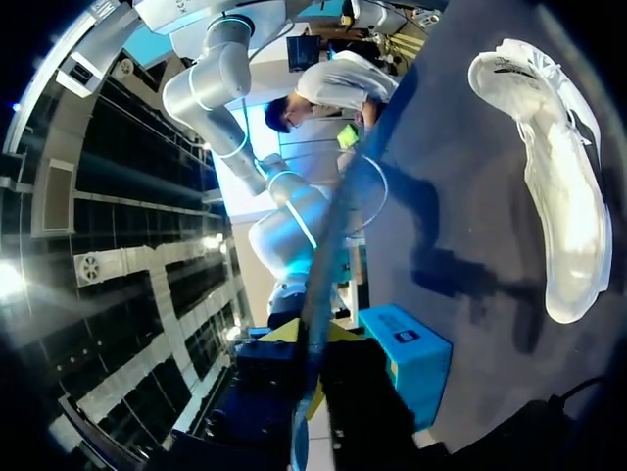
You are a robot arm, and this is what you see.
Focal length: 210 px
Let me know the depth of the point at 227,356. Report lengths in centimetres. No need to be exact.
About 541 centimetres from the camera.
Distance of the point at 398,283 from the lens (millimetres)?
The point at 398,283 sits about 643 millimetres away.
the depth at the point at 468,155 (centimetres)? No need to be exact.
26 centimetres.
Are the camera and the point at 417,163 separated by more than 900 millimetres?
no
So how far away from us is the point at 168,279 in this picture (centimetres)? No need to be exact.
I'd estimate 379 centimetres.
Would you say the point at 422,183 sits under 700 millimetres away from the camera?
yes
